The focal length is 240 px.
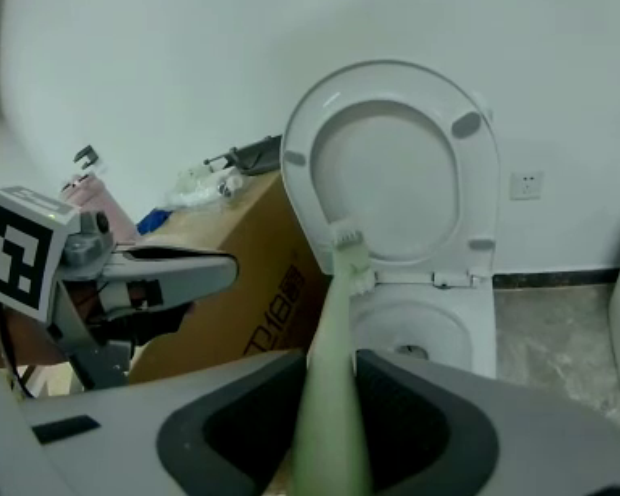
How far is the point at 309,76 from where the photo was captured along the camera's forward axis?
1.664ft

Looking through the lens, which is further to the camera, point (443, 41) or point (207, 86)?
point (207, 86)

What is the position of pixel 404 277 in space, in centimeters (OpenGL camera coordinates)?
(20.4, -6.5, -50.5)

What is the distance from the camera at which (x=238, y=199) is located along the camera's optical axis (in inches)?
23.36

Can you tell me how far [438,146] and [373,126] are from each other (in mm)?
99

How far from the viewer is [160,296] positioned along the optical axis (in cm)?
16.7

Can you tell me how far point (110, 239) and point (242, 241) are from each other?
319 mm

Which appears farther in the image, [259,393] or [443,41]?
[443,41]

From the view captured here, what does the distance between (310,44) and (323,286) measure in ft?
2.154

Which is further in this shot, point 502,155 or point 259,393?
point 502,155

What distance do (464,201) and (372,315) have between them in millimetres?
357

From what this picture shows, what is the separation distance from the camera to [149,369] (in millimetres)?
324

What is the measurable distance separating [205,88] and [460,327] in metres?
0.911

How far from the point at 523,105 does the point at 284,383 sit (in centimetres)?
63.8

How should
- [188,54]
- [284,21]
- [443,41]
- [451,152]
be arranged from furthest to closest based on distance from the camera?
[188,54], [284,21], [443,41], [451,152]

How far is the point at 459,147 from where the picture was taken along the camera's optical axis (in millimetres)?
280

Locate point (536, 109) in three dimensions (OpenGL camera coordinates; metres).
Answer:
(0.479, 0.292, -0.346)

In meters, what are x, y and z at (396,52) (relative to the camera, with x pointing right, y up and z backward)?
(0.174, 0.405, -0.399)

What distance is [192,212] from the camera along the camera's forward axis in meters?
0.693

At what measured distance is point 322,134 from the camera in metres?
0.362

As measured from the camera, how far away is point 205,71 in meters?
0.581

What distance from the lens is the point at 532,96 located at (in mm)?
334

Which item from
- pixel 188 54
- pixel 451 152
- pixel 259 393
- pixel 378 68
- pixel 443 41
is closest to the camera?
pixel 259 393
